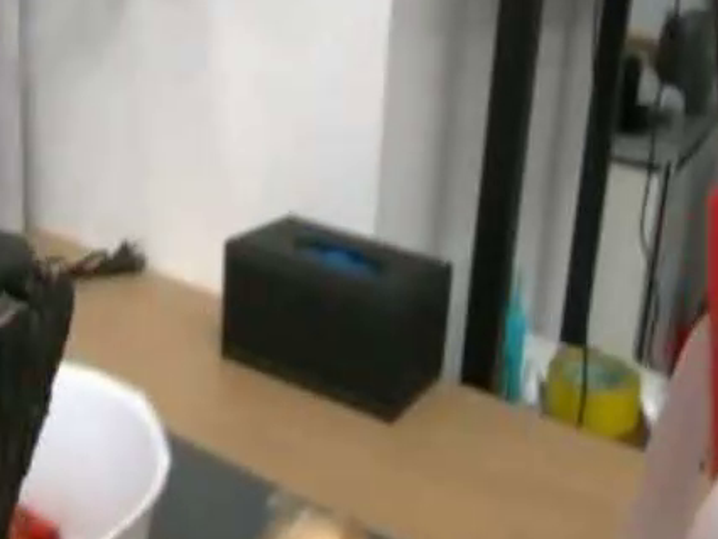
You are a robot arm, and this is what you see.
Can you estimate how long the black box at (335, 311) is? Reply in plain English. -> Roughly 225 mm at its longest.
